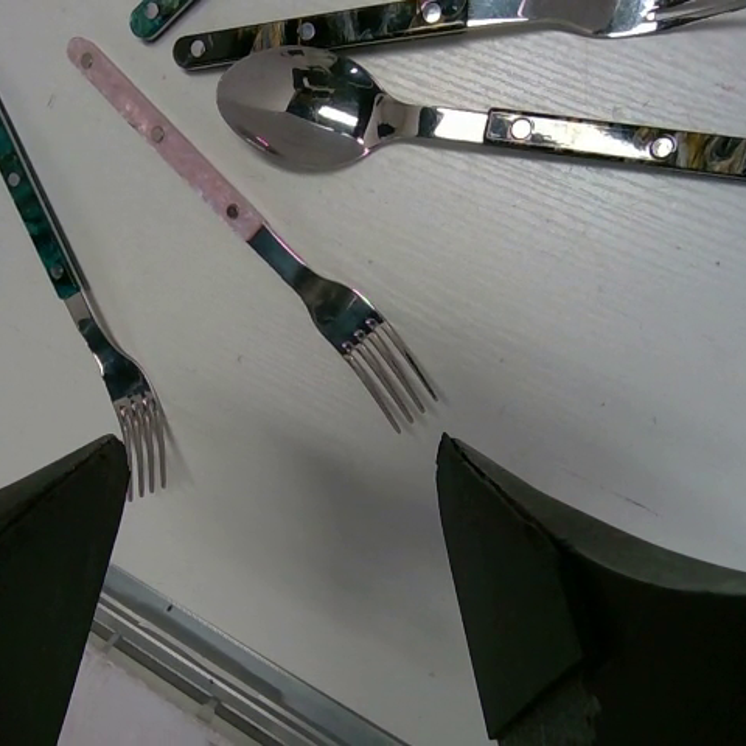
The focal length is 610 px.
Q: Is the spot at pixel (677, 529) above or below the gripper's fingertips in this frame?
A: below
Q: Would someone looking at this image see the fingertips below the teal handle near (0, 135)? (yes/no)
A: yes
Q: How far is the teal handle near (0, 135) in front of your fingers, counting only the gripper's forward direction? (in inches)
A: 7.0 in
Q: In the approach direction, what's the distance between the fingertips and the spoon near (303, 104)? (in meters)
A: 0.132 m
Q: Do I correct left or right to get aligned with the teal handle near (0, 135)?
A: left
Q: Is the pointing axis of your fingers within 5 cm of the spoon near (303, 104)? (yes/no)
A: yes
